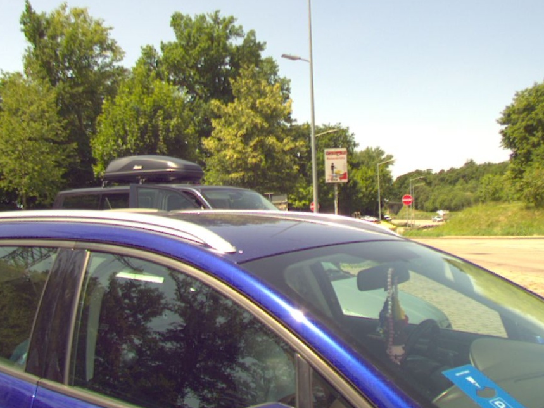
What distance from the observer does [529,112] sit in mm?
49033

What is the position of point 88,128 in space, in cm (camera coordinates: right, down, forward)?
(-1452, -576, 4869)

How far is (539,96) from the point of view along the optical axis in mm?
49177

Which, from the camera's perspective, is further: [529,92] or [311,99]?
[529,92]

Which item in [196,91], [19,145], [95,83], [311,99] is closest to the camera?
[311,99]

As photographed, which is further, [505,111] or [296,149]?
[505,111]

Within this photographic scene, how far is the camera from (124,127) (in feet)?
113

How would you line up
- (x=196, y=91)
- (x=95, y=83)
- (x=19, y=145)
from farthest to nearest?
1. (x=196, y=91)
2. (x=95, y=83)
3. (x=19, y=145)

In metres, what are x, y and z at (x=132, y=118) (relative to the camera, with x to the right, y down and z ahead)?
(-7.69, -4.57, 34.16)

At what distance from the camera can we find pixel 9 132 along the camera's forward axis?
3012 cm

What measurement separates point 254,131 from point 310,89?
4611 millimetres

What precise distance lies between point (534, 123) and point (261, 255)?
49867 mm

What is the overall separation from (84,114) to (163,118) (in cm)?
1578

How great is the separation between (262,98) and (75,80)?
88.3ft

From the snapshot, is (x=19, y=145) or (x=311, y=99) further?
(x=19, y=145)

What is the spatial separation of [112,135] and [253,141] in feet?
41.3

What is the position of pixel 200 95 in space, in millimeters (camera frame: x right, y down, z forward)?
(-8405, -12237, 72793)

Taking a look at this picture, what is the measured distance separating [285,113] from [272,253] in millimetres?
22081

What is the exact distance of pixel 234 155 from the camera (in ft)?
76.9

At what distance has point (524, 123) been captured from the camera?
1916 inches

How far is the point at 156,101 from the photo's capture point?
35.4 metres

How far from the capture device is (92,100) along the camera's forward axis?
161 feet

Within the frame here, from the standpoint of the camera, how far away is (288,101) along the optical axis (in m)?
24.6
